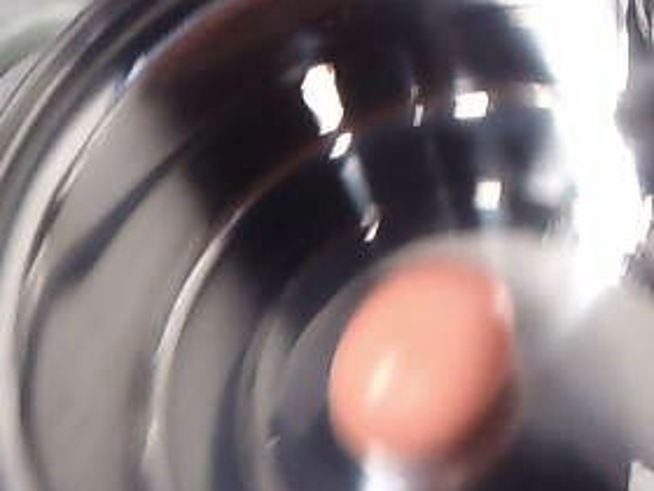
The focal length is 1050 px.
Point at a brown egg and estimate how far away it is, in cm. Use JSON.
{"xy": [426, 358], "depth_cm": 26.6}
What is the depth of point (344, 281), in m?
0.336
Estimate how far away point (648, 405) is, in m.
0.301
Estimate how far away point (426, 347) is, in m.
0.266
